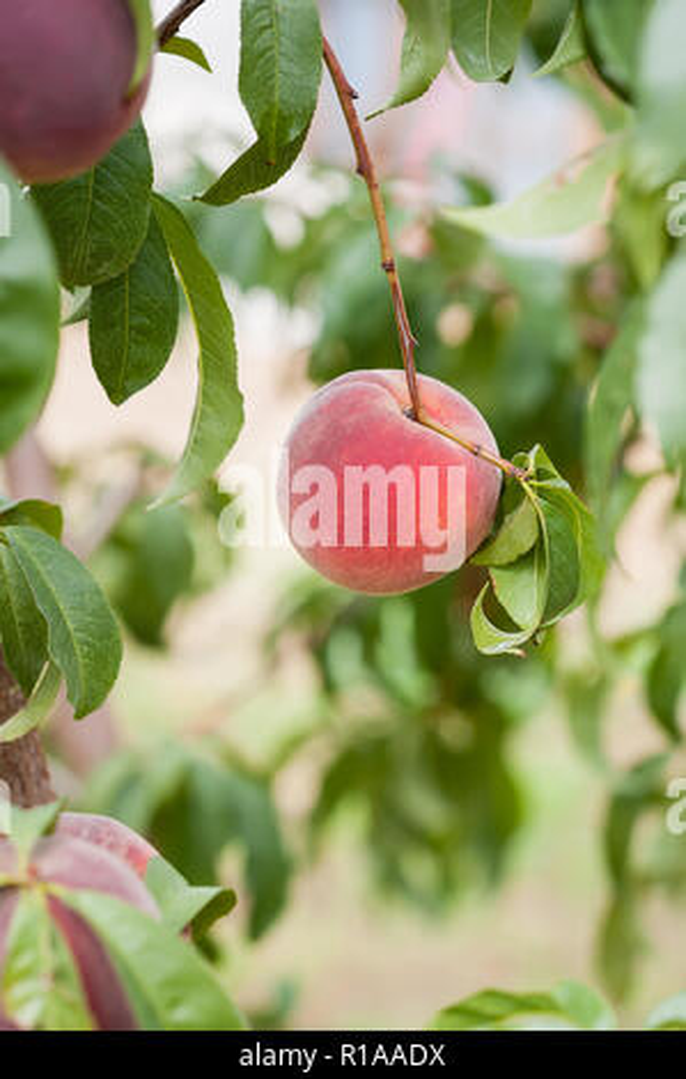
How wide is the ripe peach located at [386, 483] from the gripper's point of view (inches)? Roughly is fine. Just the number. 3
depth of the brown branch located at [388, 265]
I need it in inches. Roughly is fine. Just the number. 28
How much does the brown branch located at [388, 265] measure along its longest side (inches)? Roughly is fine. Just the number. 6
